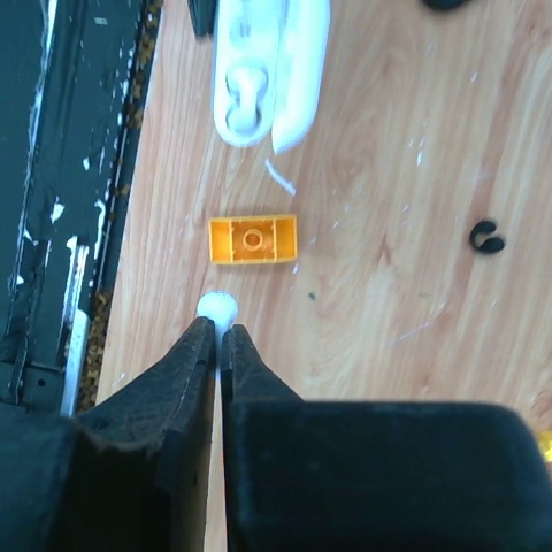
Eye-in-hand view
Looking at the orange block @ (252, 240), how wide is it?
34 mm
Along its longest axis, how long is the orange block @ (252, 240)?
63 mm
Along the viewing direction, how far away is the orange block @ (252, 240)?
352 mm
